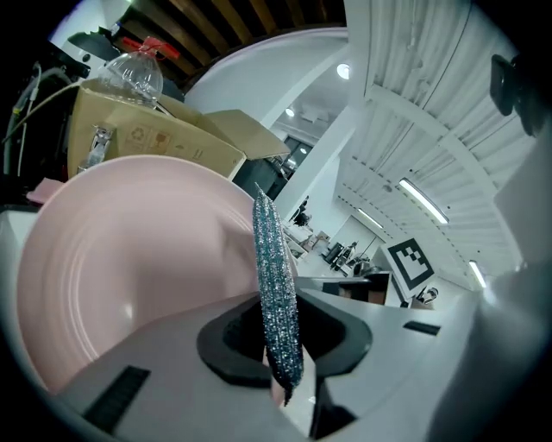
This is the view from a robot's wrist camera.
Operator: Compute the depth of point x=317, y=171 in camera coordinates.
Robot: 138.3 centimetres.
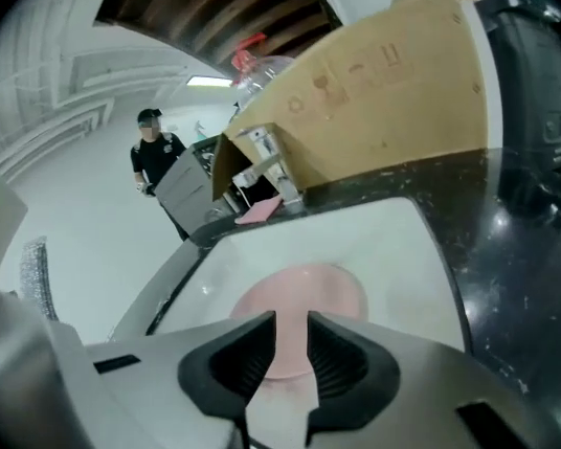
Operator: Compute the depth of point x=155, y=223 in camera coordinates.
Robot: 173.3 centimetres.
